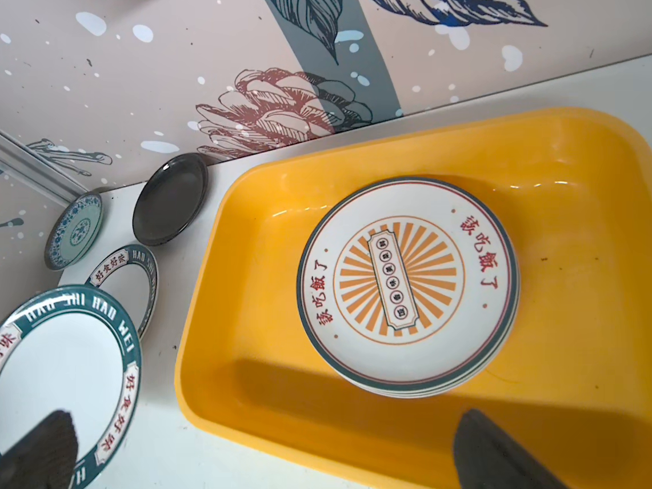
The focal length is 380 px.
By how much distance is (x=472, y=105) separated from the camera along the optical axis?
1.397 feet

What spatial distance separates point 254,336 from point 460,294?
0.206 meters

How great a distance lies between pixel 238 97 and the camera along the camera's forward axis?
1.555 ft

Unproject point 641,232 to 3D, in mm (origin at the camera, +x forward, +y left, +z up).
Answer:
(276, -194, 9)

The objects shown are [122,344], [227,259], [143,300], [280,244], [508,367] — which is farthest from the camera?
[143,300]

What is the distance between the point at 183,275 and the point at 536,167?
407 mm

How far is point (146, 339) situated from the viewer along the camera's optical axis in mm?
479

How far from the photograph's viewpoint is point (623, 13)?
1.178ft

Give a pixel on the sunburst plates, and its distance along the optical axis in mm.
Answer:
(407, 281), 345 mm

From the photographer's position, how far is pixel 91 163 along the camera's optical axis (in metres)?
0.625

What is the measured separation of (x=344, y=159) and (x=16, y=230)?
62.3 cm

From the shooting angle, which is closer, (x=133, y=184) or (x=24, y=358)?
(x=24, y=358)

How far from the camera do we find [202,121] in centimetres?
51.4

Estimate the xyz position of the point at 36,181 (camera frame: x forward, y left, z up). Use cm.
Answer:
(63.7, 54.2, 10.8)

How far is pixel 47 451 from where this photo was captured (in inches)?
3.07

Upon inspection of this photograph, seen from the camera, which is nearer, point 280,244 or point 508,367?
point 508,367

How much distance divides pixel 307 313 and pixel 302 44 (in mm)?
267

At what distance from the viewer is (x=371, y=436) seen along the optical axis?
12.97 inches
